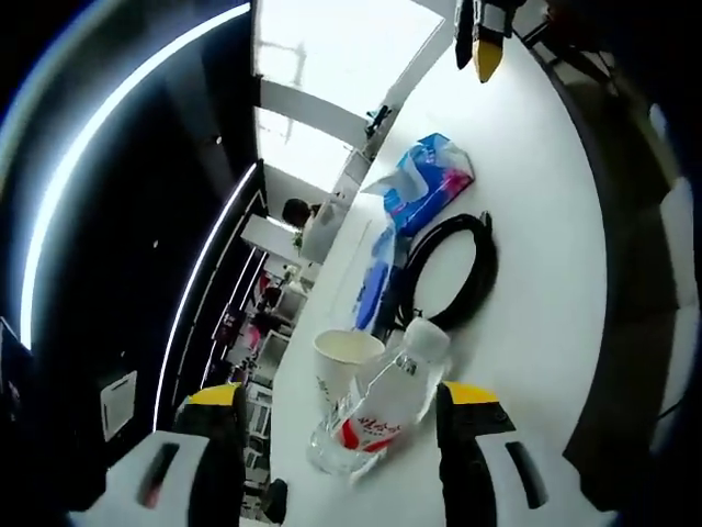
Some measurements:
The camera depth at the spot at (372, 408) is fourteen centimetres.
Depth-wise, of the spot at (468, 180) and the spot at (519, 417), the nearer is the spot at (519, 417).
The spot at (372, 408) lies at a distance from the spot at (239, 374) of about four hundred nine centimetres.
Weighing the spot at (228, 333) against the spot at (461, 347) for camera distance, the nearer is the spot at (461, 347).
Of the pair the spot at (239, 374) and the spot at (504, 144), the one farther out is the spot at (239, 374).
